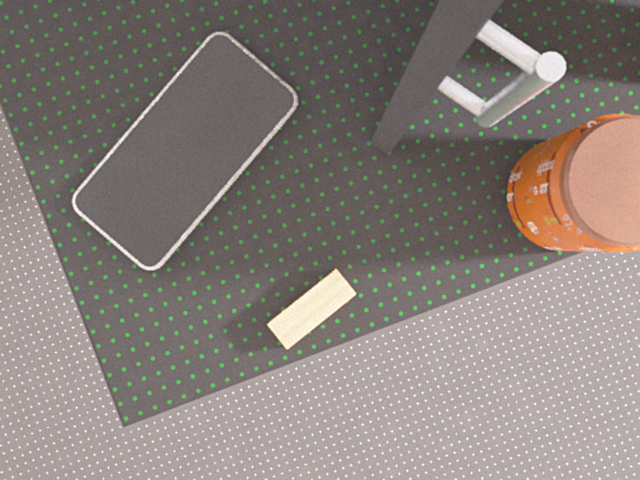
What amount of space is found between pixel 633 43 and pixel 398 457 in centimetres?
100.8

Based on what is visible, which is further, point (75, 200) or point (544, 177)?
point (75, 200)

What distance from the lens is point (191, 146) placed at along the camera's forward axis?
26.36 inches

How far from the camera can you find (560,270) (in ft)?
5.16

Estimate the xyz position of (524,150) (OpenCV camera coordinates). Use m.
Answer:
(0.134, -0.058, 0.678)

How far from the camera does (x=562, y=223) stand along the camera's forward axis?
1.796ft

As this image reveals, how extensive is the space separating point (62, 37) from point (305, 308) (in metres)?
0.24

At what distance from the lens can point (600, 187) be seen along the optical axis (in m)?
0.53

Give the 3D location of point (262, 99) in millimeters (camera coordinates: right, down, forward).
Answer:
(-37, -91, 670)

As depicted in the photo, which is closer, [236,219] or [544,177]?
[544,177]

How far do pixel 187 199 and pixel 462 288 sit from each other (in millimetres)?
188

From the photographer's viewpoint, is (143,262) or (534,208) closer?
(534,208)

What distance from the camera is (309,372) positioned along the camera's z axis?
1573 mm

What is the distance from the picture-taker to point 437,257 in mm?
677

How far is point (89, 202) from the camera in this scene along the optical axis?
2.196 feet

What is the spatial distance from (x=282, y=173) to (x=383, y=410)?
952mm

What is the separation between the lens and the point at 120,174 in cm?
66.9
